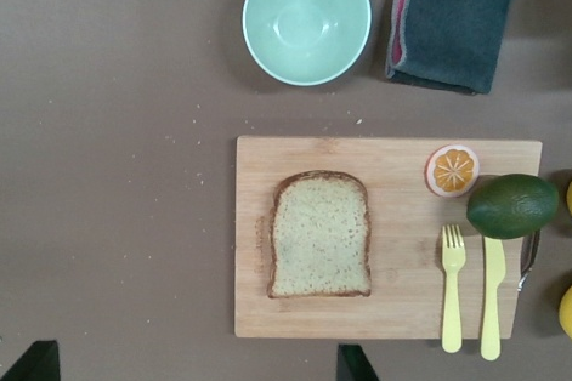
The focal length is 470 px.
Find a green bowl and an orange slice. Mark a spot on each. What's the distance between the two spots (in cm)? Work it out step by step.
Green bowl: pixel (307, 5), depth ≈ 46.4 cm
Orange slice: pixel (453, 164), depth ≈ 50.0 cm
Offset in the image plane ≈ 22.5 cm
Depth offset = 50.0 − 46.4 = 3.6 cm
Total distance = √(offset in the image plane² + depth offset²) = √(22.5² + 3.6²) = 22.8 cm
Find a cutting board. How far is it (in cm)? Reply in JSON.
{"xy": [402, 310], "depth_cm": 54.7}
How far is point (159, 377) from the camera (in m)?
0.58
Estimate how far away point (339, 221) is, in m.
0.52
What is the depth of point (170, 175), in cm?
52.4
